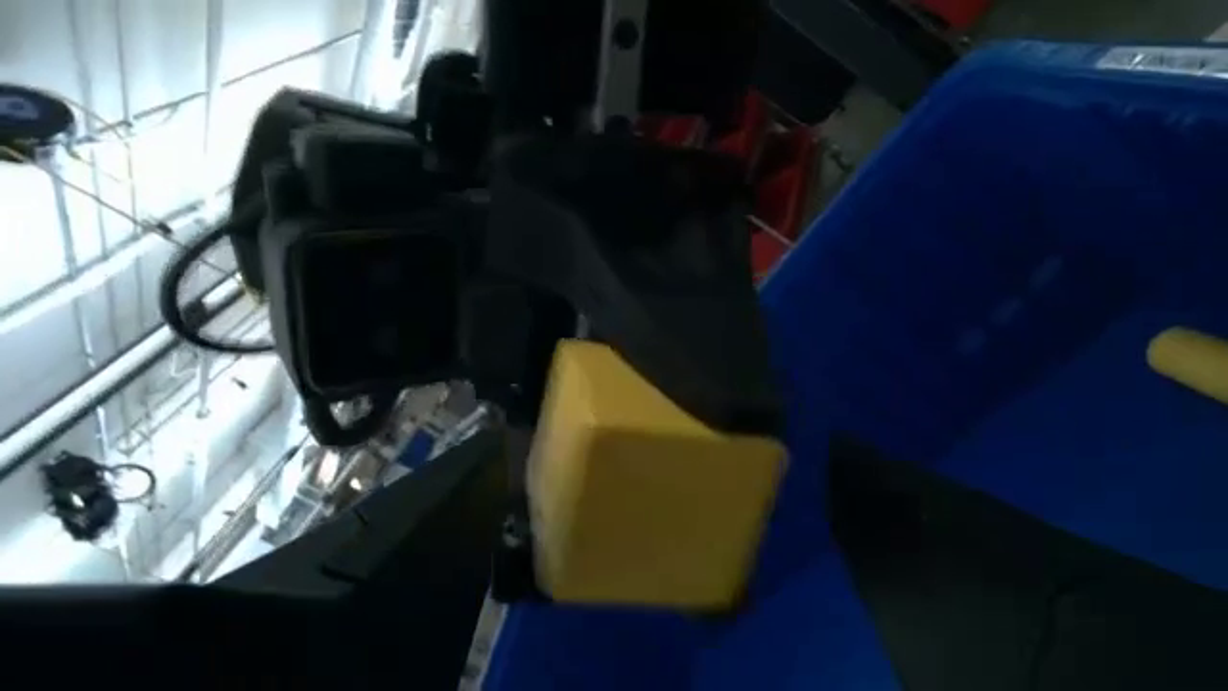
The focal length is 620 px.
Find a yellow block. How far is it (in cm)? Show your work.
Position in the image: (649, 486)
Edges: (620, 603), (671, 402)
Span in pixels = sqrt((671 - 620)**2 + (603 - 402)**2) = 207 px
Physical span ~ 3.3 cm
Depth = focal length * physical span / span in pixels = 620 * 3.3 / 207 = 9.9 cm
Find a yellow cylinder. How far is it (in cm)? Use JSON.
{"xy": [1186, 354], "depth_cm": 32.5}
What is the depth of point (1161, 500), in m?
0.32
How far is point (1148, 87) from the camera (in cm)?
27.4
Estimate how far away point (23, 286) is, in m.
2.79
